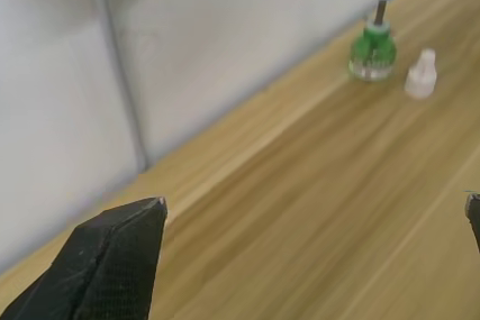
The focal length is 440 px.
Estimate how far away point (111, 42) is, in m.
0.275
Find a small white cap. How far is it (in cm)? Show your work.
Position in the image: (420, 73)
Opposite edges: (416, 99), (429, 48)
Size in pixels = sqrt((429 - 416)^2 + (99 - 48)^2) = 53 px
True size ≈ 4.8 cm
Distance = focal length * true size / size in pixels = 440 * 4.8 / 53 = 39.8 cm
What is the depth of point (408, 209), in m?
0.334
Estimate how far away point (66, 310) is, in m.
0.060
